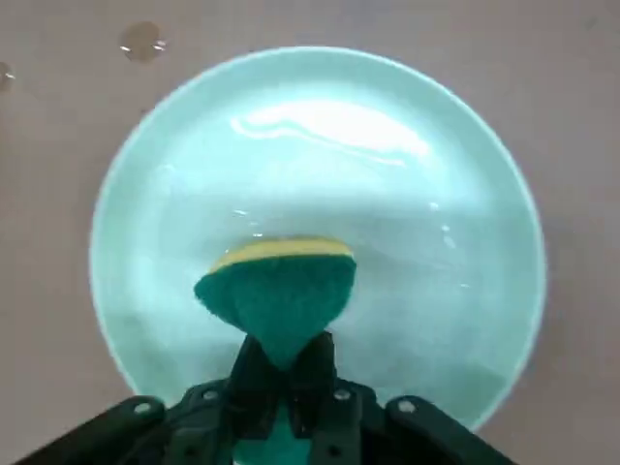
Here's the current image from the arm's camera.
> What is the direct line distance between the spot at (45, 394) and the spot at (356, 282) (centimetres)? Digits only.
17.5
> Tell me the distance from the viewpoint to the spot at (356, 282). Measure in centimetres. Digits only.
16.6
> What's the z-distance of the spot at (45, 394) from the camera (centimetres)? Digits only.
19.6
